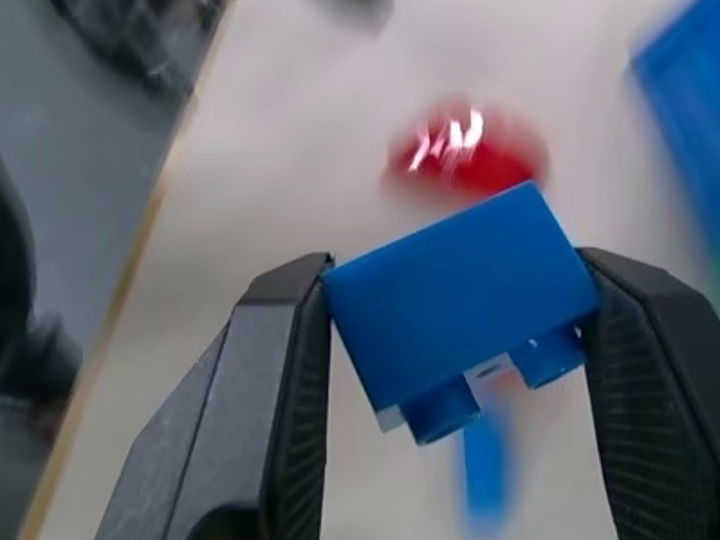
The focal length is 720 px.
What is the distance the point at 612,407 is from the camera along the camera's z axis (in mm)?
87

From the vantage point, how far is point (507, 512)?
0.632ft

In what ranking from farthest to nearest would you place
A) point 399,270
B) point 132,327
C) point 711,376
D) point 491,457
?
1. point 132,327
2. point 491,457
3. point 399,270
4. point 711,376

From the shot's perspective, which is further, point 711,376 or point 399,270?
point 399,270

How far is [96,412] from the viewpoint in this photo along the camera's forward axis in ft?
0.813

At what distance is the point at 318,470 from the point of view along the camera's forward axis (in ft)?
0.284

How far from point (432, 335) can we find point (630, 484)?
0.029 meters

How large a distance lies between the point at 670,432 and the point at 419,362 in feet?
0.110

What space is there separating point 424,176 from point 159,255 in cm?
11.0

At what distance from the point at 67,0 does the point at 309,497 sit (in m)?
0.247

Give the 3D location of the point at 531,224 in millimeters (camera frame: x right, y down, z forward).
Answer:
(23, -6, 94)

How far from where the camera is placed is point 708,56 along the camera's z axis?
0.257 m

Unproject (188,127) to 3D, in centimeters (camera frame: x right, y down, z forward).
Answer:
(-8.1, -6.8, 34.2)

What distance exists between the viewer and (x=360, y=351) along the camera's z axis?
0.303 ft

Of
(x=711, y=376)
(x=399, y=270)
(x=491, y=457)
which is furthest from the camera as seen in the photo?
(x=491, y=457)

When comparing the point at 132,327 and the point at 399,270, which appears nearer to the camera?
the point at 399,270

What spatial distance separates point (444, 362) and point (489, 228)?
19 millimetres

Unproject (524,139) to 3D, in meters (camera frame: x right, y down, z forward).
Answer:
(0.065, -0.052, 0.276)

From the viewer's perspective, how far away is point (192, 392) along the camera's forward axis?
0.231 feet

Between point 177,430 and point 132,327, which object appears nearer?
point 177,430

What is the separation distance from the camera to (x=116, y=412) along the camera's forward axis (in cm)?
24.8

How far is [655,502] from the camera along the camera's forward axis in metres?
0.070
